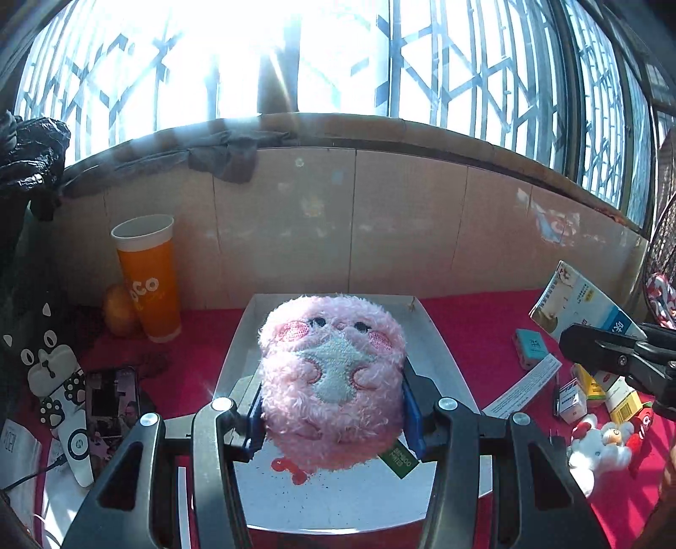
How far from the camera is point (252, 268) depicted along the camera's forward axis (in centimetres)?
37.7

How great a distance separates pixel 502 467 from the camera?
2.05 inches

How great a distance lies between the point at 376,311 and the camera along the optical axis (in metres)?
0.103

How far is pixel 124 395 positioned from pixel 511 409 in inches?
15.02

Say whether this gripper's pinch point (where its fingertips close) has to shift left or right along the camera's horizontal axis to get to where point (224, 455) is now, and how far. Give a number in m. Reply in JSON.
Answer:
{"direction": "left", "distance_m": 0.030}

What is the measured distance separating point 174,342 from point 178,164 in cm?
24.9

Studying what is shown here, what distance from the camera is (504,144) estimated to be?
574 millimetres

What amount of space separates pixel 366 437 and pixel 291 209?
32.4 centimetres

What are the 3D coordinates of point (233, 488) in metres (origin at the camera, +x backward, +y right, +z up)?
(-0.048, -0.026, -0.052)

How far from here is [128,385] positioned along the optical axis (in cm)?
17.8

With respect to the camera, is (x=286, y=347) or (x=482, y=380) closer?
(x=286, y=347)

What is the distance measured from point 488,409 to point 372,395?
0.208m

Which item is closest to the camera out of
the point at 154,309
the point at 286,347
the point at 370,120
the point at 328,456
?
the point at 328,456

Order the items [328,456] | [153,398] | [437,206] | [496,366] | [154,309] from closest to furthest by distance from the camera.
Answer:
[328,456] < [153,398] < [154,309] < [496,366] < [437,206]

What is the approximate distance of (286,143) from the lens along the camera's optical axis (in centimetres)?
31.6

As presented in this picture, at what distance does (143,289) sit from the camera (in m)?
0.259

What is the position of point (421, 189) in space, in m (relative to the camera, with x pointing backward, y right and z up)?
(-0.368, 0.135, 0.151)

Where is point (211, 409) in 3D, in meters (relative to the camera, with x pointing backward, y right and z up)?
(-0.073, -0.041, -0.041)

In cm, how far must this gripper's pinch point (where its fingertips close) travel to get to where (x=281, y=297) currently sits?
25.7

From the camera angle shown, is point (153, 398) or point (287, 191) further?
point (287, 191)

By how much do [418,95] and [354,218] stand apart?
16.27 inches

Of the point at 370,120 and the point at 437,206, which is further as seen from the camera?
the point at 437,206

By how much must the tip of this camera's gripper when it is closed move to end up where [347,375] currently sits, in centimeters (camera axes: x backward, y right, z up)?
(4.9, 0.4, 0.6)

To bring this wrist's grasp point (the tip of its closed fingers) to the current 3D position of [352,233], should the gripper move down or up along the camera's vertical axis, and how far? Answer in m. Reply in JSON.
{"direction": "up", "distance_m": 0.114}

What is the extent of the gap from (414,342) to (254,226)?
279 mm

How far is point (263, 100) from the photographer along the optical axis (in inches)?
14.45

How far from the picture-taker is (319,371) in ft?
0.269
